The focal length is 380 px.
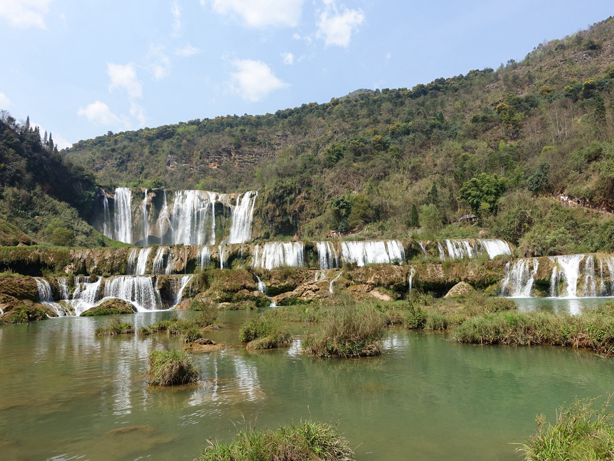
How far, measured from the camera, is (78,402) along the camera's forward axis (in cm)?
700

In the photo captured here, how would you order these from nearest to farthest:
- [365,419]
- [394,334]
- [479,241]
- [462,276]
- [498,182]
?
[365,419] → [394,334] → [462,276] → [479,241] → [498,182]

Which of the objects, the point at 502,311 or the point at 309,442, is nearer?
the point at 309,442

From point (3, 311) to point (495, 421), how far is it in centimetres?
2704

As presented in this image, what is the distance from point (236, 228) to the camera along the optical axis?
190ft

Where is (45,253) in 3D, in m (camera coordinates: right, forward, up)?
(-22.42, 32.89, -1.99)

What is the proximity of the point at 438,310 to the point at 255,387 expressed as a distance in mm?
11040

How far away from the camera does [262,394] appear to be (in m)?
7.09

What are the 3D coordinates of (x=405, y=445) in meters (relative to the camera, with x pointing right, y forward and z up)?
(1.23, 4.79, -2.70)

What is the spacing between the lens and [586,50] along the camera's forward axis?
257 ft

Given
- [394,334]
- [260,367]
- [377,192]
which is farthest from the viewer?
[377,192]

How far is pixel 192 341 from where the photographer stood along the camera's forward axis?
13088 millimetres

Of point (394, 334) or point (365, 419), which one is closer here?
point (365, 419)

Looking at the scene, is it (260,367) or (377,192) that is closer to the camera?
(260,367)

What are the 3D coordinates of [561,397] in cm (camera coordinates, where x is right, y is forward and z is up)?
(429, 642, -281)

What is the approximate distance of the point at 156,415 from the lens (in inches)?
243

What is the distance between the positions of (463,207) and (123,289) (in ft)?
136

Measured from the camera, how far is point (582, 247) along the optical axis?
30285mm

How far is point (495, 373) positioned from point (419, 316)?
653cm

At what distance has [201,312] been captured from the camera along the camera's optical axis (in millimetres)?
19503

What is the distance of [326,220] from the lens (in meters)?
56.7

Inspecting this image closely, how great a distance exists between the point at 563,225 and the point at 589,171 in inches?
408

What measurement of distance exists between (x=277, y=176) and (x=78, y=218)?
31.7 m
